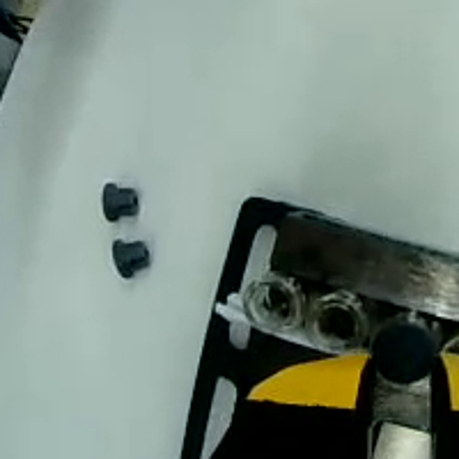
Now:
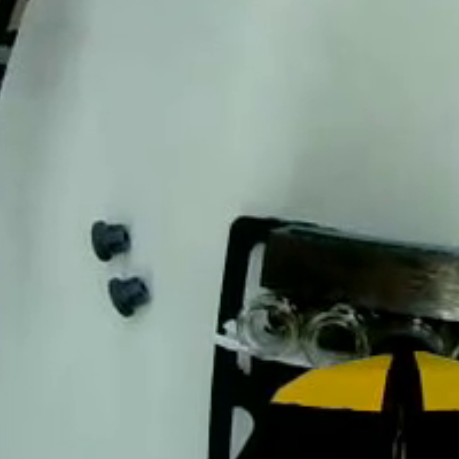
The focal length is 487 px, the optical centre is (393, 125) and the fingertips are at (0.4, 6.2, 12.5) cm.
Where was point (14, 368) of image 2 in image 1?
[4, 315]
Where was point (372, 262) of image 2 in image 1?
[377, 255]
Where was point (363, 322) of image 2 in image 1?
[363, 309]
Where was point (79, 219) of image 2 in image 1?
[90, 178]
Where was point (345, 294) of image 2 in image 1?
[348, 281]
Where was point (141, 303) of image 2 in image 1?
[142, 267]
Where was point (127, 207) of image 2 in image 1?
[140, 173]
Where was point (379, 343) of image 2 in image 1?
[379, 332]
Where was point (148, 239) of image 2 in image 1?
[156, 206]
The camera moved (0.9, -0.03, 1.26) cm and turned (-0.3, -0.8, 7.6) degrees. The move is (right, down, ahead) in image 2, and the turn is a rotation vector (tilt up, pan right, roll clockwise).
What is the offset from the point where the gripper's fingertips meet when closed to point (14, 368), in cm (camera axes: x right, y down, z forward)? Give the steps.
Same point in image 1: (4, 315)
Lens distortion: too large to triangulate
Depth ≈ 18.5 cm
Right of the camera ≈ -21.1 cm
Down from the camera ≈ 13.5 cm
From the fingertips = (right, down, depth) - fingertips = (-21.1, 13.5, 18.5) - (0.4, 6.2, 12.5) = (-21.5, 7.3, 6.0) cm
If I closed now, would that point be between the fingertips? no
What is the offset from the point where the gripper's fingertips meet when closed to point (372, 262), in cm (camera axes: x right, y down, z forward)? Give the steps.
Same point in image 1: (377, 255)
Lens distortion: small
With the camera's turn undone = (377, 255) rotated by (0.3, 0.8, -7.6) degrees = (401, 253)
Parallax in x = 401 - 372 = 29 px
Pixels from centre = 401 - 393 = 8 px
Depth = (focal length · move right - pixels from centre · move ahead) / parallax = (487 · 0.9 - 8 · 1.26) / 29 = (438.3 - 10.08) / 29 = 428.22 / 29 = 14.8 cm
Right of the camera = (x - centre x) · depth / focal length = (372 - 393) · 14.8 / 487 = -0.6 cm
Down from the camera = (y - centre y) · depth / focal length = (262 - 125) · 14.8 / 487 = 4.2 cm
From the fingertips = (right, down, depth) - fingertips = (-0.6, 4.2, 14.8) - (0.4, 6.2, 12.5) = (-1.0, -2.0, 2.3) cm
If I closed now, would that point be between the fingertips? no
